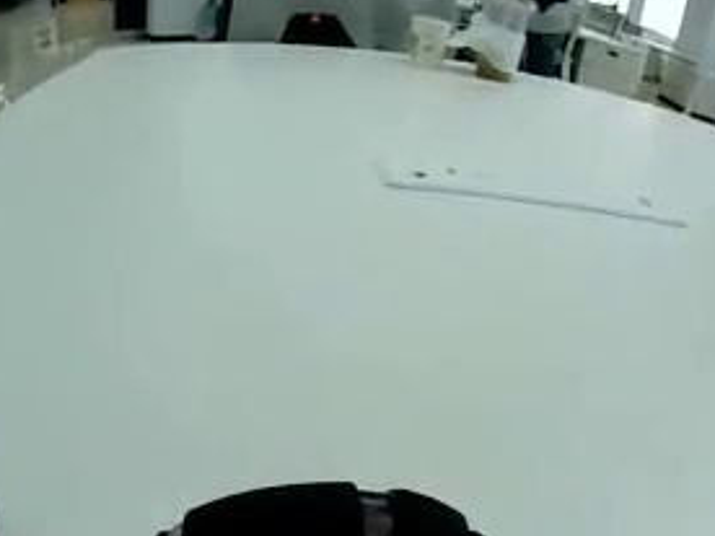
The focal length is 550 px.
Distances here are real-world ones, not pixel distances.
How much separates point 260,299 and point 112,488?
134mm

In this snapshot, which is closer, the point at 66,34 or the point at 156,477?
the point at 156,477

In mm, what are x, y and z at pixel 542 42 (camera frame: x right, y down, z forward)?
(976, -1253, 2691)

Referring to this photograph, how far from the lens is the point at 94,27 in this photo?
465.3 centimetres

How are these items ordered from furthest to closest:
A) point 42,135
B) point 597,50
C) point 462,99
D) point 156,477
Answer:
point 597,50, point 462,99, point 42,135, point 156,477

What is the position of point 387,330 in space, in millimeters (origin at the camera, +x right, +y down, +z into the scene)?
(15, 32, 282)

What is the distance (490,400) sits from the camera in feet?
0.805

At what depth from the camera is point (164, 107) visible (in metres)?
0.578

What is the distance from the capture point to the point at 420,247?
361mm

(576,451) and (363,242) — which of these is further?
(363,242)

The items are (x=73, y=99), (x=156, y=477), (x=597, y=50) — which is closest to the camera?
(x=156, y=477)

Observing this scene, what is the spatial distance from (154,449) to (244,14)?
3.403 feet

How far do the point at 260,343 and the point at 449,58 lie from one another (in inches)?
33.84

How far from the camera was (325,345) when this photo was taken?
0.267 m

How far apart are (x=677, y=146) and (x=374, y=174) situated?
23.94 inches

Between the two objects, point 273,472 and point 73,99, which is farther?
point 73,99

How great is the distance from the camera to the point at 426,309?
0.991ft

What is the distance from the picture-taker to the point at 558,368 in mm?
270

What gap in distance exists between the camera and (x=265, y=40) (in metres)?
1.046

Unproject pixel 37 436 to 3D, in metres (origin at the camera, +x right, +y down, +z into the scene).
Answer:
(-0.138, 0.067, 0.198)

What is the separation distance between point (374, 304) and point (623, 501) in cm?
16.5

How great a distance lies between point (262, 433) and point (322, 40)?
37.70 inches

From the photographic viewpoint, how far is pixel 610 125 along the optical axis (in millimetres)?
772
